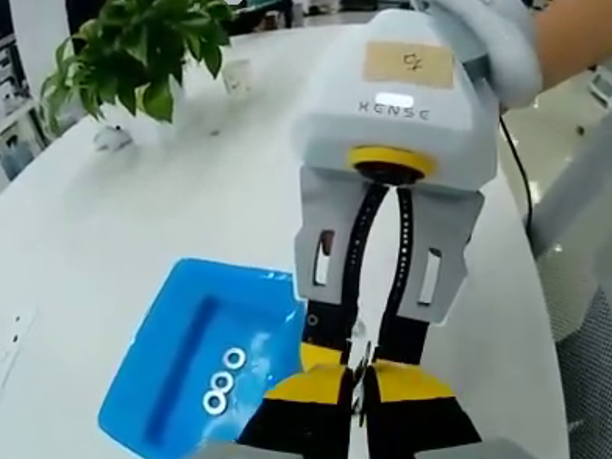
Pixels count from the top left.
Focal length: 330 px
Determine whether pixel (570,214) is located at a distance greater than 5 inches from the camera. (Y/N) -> Y
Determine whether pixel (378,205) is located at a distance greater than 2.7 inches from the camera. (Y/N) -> Y
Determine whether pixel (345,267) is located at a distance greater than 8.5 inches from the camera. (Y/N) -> N
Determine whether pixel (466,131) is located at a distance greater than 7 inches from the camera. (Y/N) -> N
